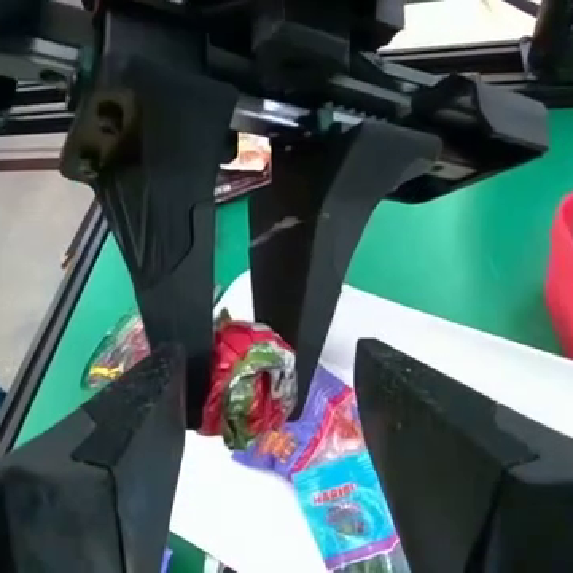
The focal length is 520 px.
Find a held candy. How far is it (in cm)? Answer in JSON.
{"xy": [245, 382], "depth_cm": 11.7}
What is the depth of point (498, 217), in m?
0.355
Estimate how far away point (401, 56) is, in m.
0.463
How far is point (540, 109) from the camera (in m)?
0.150
